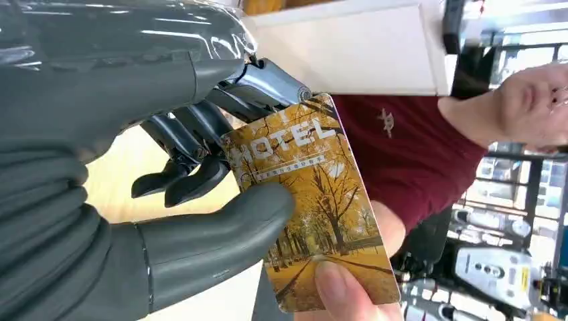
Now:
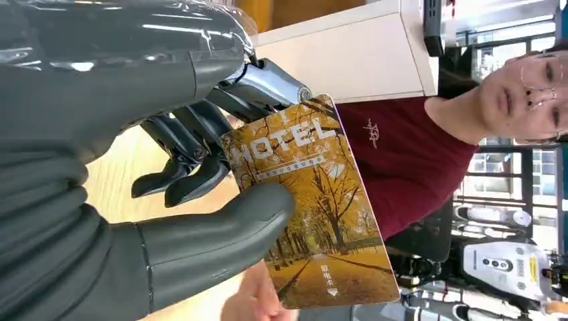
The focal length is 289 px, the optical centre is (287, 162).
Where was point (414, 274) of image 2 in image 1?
[405, 270]
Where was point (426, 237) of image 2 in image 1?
[421, 236]
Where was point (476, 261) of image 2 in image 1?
[468, 265]
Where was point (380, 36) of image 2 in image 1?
[395, 28]
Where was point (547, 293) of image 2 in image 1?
[535, 304]
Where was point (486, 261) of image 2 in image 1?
[479, 266]
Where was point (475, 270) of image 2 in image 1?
[467, 274]
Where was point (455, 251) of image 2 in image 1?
[449, 253]
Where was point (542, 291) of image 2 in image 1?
[530, 301]
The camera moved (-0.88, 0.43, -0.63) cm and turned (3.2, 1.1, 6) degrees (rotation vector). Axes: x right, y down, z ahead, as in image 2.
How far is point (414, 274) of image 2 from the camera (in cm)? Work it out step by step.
Match in image 1: (405, 270)
Lens distortion: small
Without the rotation = (405, 270) rotated by (-3.2, -1.1, -6) degrees = (413, 275)
Disparity in x = 413 - 414 = -1 px, too small to triangulate
Depth by eye ≈ 163.0 cm
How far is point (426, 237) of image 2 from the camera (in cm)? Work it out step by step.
Match in image 1: (421, 236)
Lens distortion: small
Without the rotation = (421, 236) rotated by (-3.2, -1.1, -6) degrees = (424, 238)
Disparity in x = 424 - 426 = -2 px, too small to triangulate
Depth by eye ≈ 72.6 cm
